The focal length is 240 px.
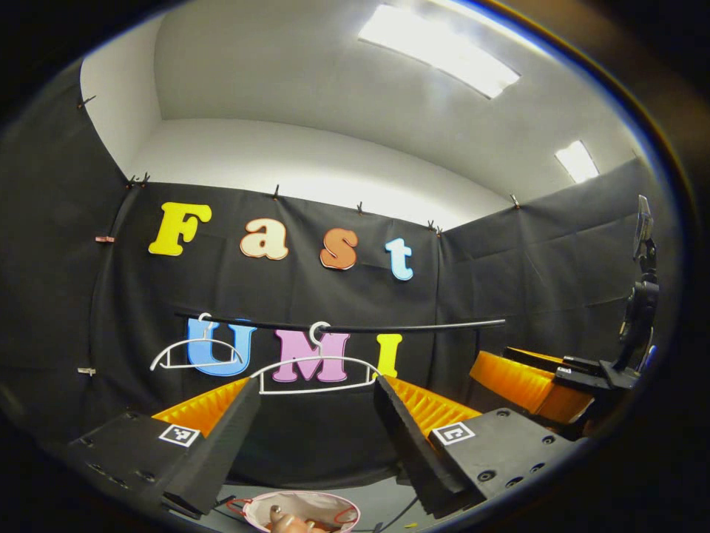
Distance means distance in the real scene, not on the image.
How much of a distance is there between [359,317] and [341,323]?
94 millimetres

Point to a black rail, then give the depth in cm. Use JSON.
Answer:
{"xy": [345, 329], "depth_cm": 50.7}

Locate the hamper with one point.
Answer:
(301, 506)

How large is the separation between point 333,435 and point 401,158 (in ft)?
8.561

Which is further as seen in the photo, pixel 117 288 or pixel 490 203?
pixel 490 203

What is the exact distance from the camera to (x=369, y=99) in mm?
1646

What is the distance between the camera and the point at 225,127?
1668 millimetres

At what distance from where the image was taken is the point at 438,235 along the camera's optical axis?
4.451 feet

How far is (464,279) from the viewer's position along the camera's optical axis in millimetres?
1104

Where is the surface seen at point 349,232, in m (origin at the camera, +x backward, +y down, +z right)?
(-1.262, -0.206, -0.027)

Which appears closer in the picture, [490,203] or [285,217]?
[285,217]

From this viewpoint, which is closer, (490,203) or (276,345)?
(276,345)

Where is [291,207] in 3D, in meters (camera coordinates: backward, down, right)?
(-1.212, -0.366, -0.335)

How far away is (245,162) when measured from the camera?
1.655 m

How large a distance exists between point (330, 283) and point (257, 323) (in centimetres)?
60.4

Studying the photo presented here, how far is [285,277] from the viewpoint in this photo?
1.059 meters

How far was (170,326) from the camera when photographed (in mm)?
755

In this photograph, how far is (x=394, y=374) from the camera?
1.103 m

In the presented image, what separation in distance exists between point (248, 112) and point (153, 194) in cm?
156.6
